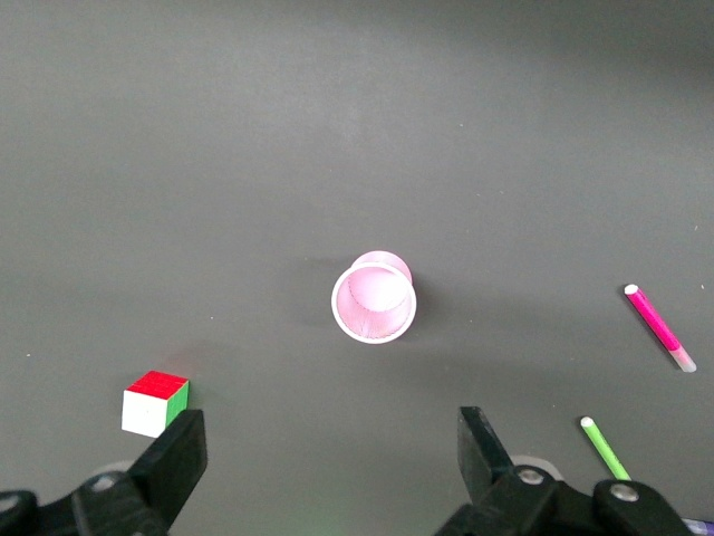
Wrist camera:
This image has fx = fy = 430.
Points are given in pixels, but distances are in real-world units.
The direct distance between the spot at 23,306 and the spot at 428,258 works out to 571 mm.
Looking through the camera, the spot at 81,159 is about 553 mm away.
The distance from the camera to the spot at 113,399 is 624 mm.
